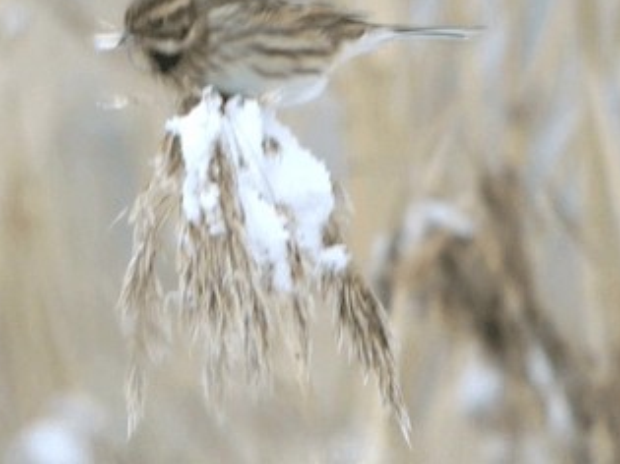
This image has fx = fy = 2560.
the surface at (437,238) vs the small brown bird at pixel (254,38) farther ... the surface at (437,238)
farther one between the surface at (282,14) and the surface at (489,327) ... the surface at (489,327)
depth at the surface at (406,85) ... 1.34 meters
the small brown bird at pixel (254,38) distance from the surface at (437,238) ... 0.28 meters
